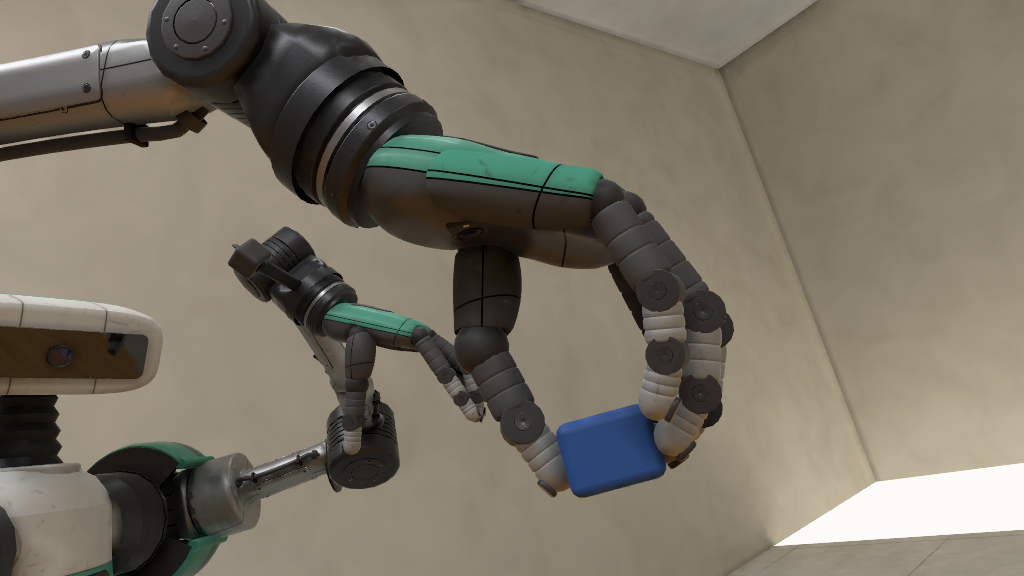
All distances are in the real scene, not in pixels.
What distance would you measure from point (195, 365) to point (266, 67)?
2.59 metres

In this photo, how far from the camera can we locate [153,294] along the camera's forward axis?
8.336ft

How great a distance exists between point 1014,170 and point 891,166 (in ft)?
2.73

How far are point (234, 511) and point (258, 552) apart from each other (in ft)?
6.06

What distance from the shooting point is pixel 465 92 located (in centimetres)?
407.3

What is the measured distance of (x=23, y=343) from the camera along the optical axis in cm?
64.2

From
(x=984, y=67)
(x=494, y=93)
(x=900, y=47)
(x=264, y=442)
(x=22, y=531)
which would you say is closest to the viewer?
(x=22, y=531)

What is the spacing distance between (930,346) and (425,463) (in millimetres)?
4388

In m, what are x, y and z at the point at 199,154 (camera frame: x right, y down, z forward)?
(-1.363, -0.582, 2.855)

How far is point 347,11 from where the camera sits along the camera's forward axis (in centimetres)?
369.1

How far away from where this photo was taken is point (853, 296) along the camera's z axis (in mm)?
5679

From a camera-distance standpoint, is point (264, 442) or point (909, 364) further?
point (909, 364)

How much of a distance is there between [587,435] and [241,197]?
9.785ft

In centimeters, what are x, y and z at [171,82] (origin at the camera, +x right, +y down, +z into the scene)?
(-14.2, -8.6, 27.4)

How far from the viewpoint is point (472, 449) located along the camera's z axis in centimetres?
319.9

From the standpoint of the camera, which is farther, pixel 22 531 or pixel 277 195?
pixel 277 195

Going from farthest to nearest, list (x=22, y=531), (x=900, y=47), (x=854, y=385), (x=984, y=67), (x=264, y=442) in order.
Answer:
1. (x=854, y=385)
2. (x=900, y=47)
3. (x=984, y=67)
4. (x=264, y=442)
5. (x=22, y=531)

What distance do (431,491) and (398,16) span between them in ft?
9.02

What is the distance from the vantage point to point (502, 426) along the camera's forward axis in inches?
9.77

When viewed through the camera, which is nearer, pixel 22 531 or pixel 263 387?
pixel 22 531

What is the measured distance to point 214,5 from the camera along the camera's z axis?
0.25m

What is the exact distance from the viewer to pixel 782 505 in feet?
15.23

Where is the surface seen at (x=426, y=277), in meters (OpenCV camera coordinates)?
(-0.443, -0.054, 3.388)
